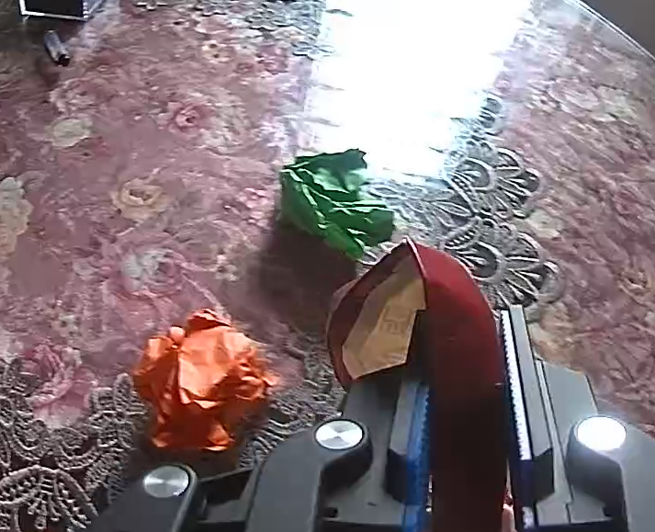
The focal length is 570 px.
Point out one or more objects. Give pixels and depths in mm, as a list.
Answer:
- red crumpled snack wrapper (437,336): 97 mm

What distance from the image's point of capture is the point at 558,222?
0.369m

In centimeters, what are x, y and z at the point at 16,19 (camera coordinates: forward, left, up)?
(41.1, 28.8, 19.5)

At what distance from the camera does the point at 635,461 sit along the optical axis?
65 millimetres

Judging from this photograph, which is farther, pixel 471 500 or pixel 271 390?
pixel 271 390

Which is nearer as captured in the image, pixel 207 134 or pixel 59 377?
pixel 59 377

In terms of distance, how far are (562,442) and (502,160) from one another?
352 millimetres

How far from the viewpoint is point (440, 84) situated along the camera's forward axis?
0.444m

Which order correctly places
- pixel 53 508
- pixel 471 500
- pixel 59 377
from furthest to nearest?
pixel 59 377, pixel 53 508, pixel 471 500

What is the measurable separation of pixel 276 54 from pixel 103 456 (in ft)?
1.065

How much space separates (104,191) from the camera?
1.069 feet

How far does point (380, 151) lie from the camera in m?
0.384

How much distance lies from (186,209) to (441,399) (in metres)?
0.261

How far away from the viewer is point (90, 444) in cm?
24.1

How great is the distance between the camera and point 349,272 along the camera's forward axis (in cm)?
32.1

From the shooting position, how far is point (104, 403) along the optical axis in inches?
9.99

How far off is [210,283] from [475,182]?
195 mm

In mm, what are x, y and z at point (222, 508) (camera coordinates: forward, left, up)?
(75, 16, -34)
